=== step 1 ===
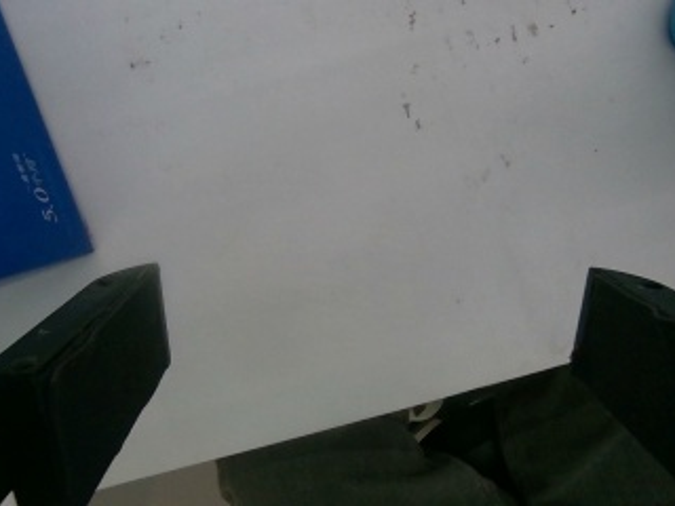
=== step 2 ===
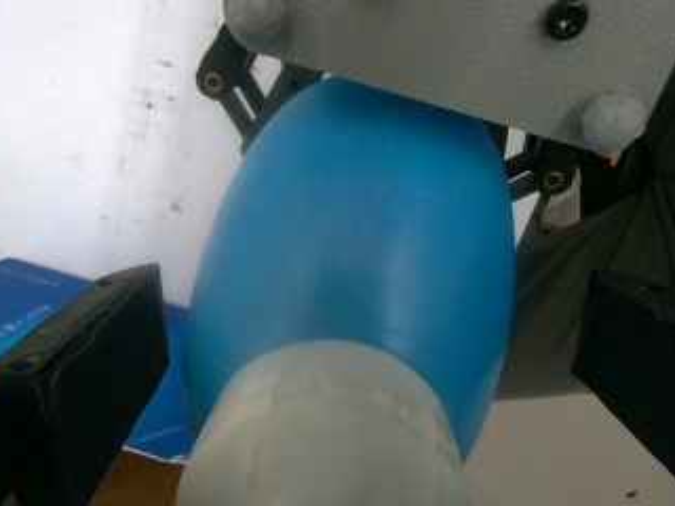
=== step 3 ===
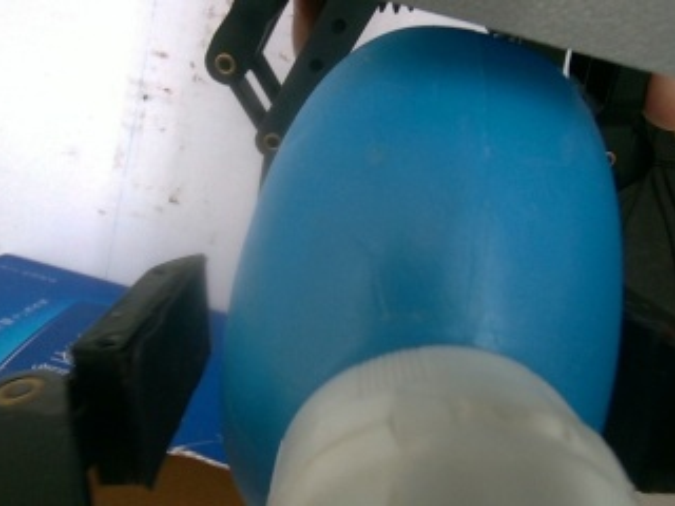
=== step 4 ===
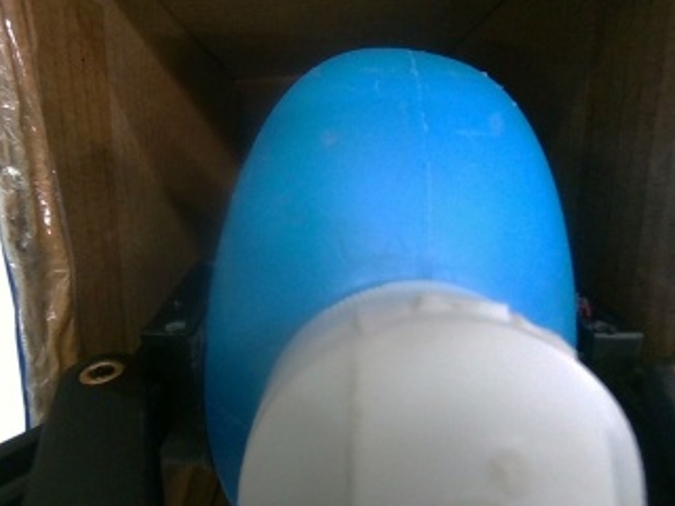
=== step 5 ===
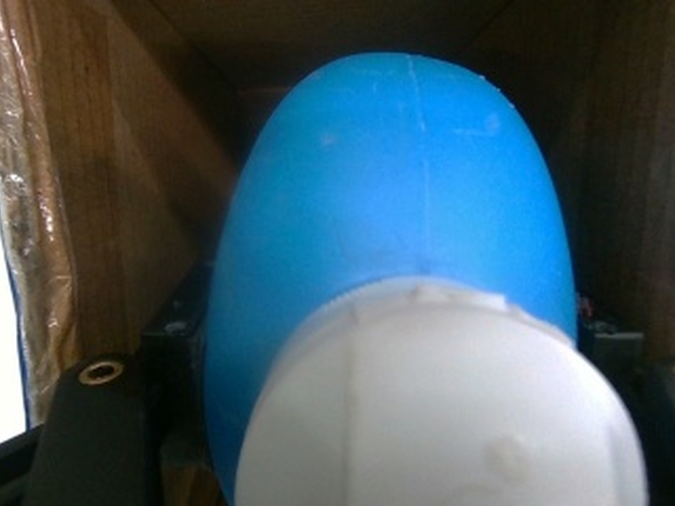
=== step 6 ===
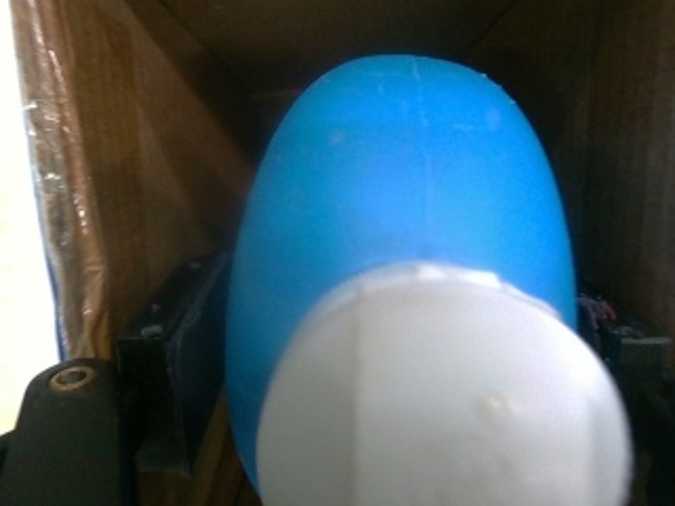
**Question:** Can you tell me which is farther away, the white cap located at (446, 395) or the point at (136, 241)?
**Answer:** The point at (136, 241).

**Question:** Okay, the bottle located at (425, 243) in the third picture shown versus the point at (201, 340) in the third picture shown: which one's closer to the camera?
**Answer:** The bottle located at (425, 243) in the third picture shown.

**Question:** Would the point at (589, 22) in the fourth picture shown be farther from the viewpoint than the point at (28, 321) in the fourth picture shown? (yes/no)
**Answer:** Yes.

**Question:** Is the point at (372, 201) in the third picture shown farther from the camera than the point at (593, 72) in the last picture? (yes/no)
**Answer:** No.

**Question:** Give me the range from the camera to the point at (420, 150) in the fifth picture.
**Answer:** 6.7 centimetres.

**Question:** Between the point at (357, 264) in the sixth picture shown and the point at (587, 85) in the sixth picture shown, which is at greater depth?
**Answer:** The point at (587, 85) in the sixth picture shown.

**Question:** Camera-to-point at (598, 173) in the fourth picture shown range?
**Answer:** 8.8 centimetres.

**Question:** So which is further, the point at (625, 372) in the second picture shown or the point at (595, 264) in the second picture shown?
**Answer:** The point at (595, 264) in the second picture shown.

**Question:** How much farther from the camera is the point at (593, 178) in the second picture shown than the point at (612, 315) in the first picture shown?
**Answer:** 46.1 centimetres.

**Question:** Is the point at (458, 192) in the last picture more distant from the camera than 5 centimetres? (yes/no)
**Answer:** Yes.

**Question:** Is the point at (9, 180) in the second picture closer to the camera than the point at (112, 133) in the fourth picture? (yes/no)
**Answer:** No.

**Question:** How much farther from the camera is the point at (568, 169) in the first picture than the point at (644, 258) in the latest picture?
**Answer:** 18.3 centimetres.

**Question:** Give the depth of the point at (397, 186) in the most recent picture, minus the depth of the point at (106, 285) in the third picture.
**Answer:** -28.7 centimetres.

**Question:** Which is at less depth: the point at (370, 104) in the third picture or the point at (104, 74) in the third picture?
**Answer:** The point at (370, 104) in the third picture.

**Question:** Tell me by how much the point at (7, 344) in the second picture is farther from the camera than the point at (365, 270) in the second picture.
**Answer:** 19.8 centimetres.

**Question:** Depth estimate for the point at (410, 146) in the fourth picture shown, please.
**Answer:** 6.4 centimetres.

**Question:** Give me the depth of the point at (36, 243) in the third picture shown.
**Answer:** 35.4 centimetres.

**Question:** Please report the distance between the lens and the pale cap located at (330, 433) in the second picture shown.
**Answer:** 3.9 centimetres.

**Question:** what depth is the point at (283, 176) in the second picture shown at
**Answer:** 6.0 centimetres.

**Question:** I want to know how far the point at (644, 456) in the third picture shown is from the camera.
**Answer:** 6.7 centimetres.

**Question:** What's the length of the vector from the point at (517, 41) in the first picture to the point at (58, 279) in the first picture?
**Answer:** 27.8 centimetres.

